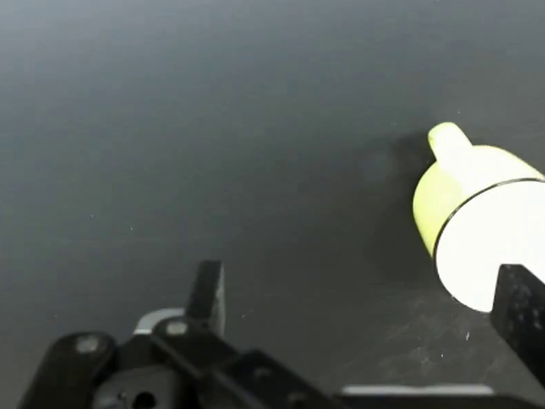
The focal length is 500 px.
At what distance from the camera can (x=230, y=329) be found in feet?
1.474

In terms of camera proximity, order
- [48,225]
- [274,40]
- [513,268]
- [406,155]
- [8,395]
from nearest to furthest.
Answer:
1. [513,268]
2. [274,40]
3. [406,155]
4. [48,225]
5. [8,395]

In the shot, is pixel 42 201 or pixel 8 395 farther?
pixel 8 395

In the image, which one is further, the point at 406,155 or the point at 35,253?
the point at 35,253

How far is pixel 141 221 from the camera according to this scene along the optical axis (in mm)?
407

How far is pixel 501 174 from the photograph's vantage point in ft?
0.989

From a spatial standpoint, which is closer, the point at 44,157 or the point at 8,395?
the point at 44,157

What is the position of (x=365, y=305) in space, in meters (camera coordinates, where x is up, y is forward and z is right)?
(-0.088, 0.435, 0.081)

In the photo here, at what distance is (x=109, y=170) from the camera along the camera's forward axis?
0.389 metres

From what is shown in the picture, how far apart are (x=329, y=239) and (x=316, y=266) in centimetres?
2.7

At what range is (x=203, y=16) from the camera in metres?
0.342

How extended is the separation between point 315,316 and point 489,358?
165 mm

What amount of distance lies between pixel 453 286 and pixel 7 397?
1.439ft

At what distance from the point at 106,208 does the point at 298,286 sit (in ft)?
0.562

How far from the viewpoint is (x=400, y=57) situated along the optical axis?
35.0cm

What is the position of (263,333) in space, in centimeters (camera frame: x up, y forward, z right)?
(-11.7, 45.0, -0.8)

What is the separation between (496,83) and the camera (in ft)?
1.167

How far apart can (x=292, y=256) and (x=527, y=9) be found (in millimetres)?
242

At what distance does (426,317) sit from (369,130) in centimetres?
17.9

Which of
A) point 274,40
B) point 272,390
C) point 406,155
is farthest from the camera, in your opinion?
point 406,155

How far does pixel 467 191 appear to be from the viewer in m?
0.302

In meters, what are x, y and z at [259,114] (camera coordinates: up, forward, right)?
(0.066, 0.368, -0.009)

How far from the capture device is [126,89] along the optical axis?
1.192ft
